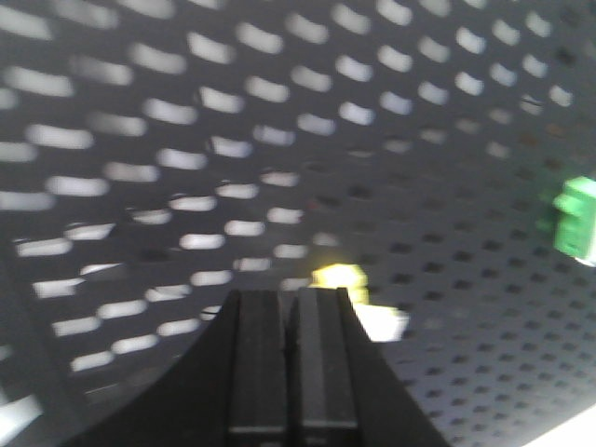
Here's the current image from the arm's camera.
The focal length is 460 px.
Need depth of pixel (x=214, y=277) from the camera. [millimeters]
166 mm
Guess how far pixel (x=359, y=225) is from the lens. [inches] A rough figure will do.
7 in
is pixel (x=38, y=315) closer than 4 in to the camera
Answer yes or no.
no
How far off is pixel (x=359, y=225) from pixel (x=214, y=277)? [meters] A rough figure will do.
0.06 m
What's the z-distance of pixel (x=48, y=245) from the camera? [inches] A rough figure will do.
6 in
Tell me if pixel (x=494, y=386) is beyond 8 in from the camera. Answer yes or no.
yes
